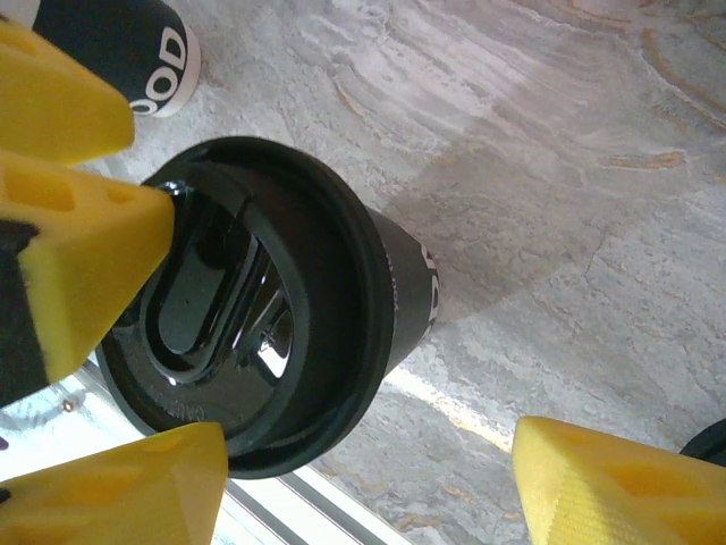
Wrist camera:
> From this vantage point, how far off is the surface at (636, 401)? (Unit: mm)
I'd say 171 mm.
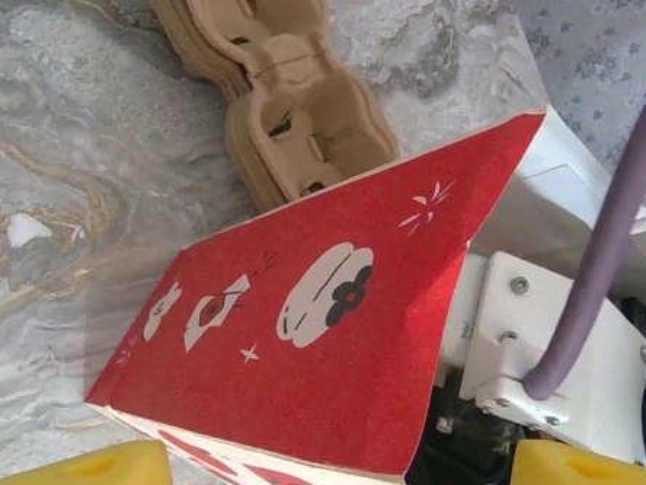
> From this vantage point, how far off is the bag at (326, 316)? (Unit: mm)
I'd say 168 mm.
